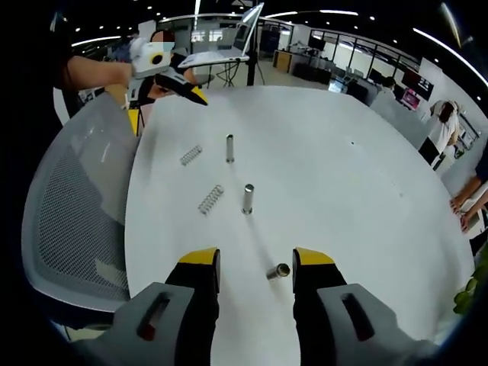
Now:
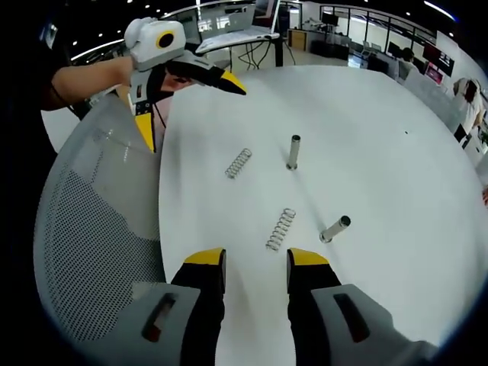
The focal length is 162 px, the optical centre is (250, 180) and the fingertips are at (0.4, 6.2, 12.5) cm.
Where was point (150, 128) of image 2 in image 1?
[136, 120]
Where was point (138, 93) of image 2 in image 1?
[132, 94]
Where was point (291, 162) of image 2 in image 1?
[230, 156]
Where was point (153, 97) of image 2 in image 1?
[142, 100]
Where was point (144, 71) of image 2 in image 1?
[139, 79]
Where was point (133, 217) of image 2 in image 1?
[107, 196]
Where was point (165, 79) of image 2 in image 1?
[152, 87]
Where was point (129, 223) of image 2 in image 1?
[103, 200]
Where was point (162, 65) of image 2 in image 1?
[151, 76]
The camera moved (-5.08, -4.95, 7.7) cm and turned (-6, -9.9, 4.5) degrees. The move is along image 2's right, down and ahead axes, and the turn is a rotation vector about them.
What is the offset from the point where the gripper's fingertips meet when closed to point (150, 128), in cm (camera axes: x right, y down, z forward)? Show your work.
Match in image 1: (136, 120)
Lens distortion: too large to triangulate
Estimated depth ≈ 16.0 cm
Right of the camera ≈ -12.0 cm
Down from the camera ≈ -6.3 cm
Offset = (right, down, depth) − fingertips = (-12.0, -6.3, 16.0) − (0.4, 6.2, 12.5) = (-12.4, -12.5, 3.5) cm
Is that point where the fingertips would close? no
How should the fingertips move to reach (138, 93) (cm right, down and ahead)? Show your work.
Match in image 1: (132, 94)
Lens distortion: too large to triangulate
Estimated depth ≈ 14.6 cm
Right of the camera ≈ -14.2 cm
Down from the camera ≈ -11.1 cm
Offset = (right, down, depth) − fingertips = (-14.2, -11.1, 14.6) − (0.4, 6.2, 12.5) = (-14.6, -17.3, 2.1) cm
Is that point where the fingertips would close? no
